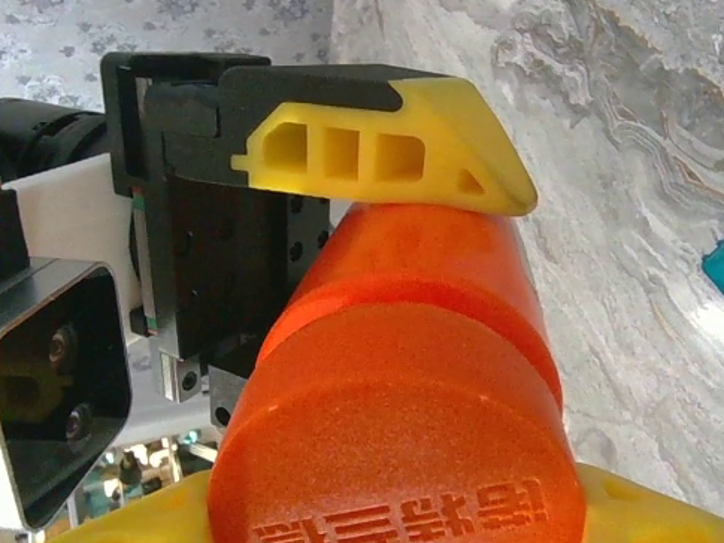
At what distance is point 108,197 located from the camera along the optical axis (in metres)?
0.15

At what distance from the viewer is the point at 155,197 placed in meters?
0.14

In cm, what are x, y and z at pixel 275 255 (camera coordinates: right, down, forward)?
(-2.7, -0.5, 18.2)

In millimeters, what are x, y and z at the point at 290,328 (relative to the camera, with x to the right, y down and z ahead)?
(-12, 9, 95)

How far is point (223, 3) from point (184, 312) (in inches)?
24.07

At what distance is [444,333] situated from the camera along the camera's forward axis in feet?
0.26

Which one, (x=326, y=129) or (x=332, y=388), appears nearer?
(x=332, y=388)

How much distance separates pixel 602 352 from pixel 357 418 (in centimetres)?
33.1

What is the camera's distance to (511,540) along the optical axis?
0.08 m

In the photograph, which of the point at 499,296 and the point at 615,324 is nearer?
the point at 499,296

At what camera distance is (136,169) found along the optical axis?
0.479ft

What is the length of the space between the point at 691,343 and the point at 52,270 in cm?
30.5

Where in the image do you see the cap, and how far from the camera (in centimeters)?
[399, 497], 7.5 centimeters

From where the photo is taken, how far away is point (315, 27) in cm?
72.5

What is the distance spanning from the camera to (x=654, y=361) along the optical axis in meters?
0.33

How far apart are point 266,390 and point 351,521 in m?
0.02

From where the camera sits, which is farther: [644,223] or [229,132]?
[644,223]

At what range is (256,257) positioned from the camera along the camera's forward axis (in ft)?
0.57
